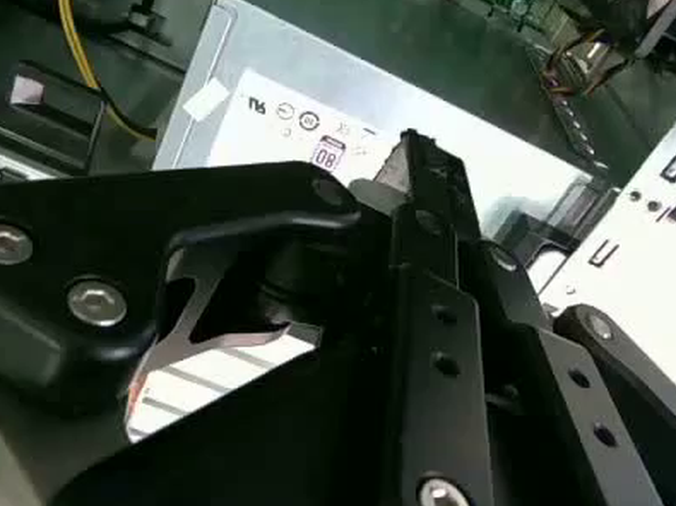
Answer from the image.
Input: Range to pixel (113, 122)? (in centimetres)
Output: 29.2cm
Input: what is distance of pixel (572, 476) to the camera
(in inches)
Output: 3.1in
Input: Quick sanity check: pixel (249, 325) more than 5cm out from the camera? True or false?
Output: true
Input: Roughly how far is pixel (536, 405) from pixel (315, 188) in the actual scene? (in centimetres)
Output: 5.1cm
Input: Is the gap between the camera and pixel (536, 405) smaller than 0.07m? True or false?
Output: false
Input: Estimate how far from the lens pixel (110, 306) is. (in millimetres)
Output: 77mm
